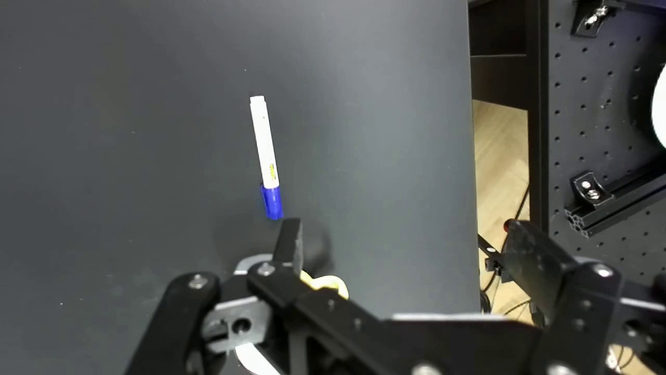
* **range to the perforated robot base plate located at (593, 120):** 43.6 cm
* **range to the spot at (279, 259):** 12.5 cm
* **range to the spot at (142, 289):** 45.0 cm
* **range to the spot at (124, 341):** 47.1 cm
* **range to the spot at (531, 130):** 46.1 cm
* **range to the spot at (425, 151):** 42.7 cm
